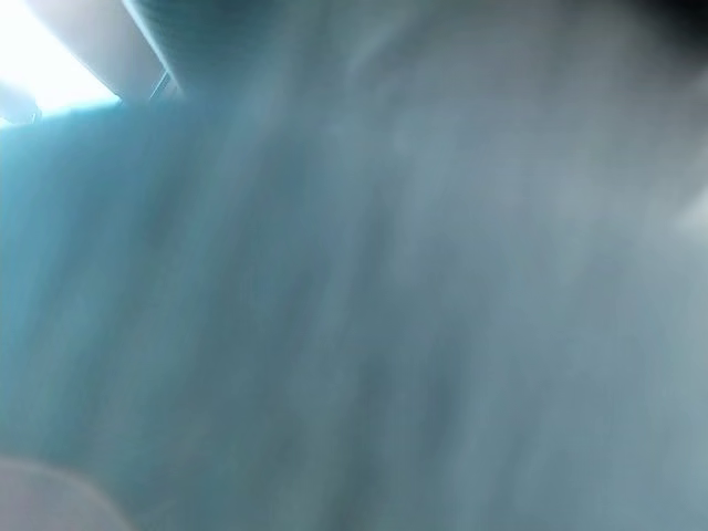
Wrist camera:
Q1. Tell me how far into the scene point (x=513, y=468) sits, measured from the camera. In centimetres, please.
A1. 12.7 centimetres

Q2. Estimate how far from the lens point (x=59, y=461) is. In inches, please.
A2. 5.2 inches

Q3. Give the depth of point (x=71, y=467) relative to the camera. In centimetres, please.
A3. 13.3 centimetres

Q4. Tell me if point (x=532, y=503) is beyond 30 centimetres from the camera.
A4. no

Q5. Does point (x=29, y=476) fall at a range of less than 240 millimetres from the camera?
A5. yes

